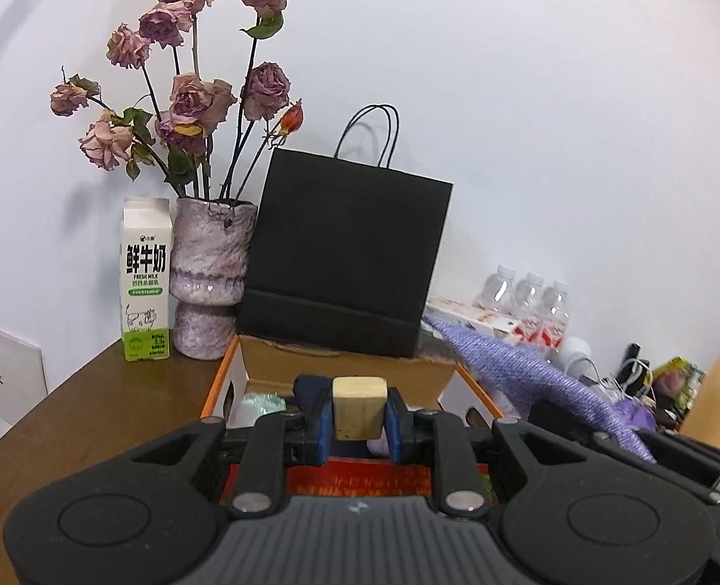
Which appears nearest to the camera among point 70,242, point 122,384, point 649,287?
point 122,384

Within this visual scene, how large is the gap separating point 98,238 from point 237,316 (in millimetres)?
353

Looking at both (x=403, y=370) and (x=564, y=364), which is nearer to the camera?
(x=403, y=370)

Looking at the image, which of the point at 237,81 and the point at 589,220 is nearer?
the point at 237,81

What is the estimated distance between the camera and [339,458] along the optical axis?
27.7 centimetres

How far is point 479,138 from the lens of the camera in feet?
1.84

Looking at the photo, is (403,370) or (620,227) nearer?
(403,370)

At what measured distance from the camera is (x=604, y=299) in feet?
2.10

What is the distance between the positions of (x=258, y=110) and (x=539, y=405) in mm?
407

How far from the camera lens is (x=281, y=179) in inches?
18.45

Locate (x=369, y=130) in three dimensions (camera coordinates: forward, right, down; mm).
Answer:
(555, 15, -266)

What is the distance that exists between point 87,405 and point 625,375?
1.00 m

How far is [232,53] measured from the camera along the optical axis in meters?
0.51

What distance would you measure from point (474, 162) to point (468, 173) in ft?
0.08

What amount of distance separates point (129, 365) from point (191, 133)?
33.1 centimetres

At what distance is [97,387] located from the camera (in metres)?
0.37

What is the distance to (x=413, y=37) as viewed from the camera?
1.680 feet

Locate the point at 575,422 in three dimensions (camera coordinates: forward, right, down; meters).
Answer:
(0.140, 0.100, 0.059)

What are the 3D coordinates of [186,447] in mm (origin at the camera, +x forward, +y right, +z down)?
(80, -45, 40)

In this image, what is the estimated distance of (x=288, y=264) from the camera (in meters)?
0.49

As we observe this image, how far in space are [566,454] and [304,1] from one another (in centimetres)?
70.9

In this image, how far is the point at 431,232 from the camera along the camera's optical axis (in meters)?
0.48

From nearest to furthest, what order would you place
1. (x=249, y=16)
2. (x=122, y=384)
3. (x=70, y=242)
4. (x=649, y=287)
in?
(x=122, y=384) < (x=249, y=16) < (x=70, y=242) < (x=649, y=287)
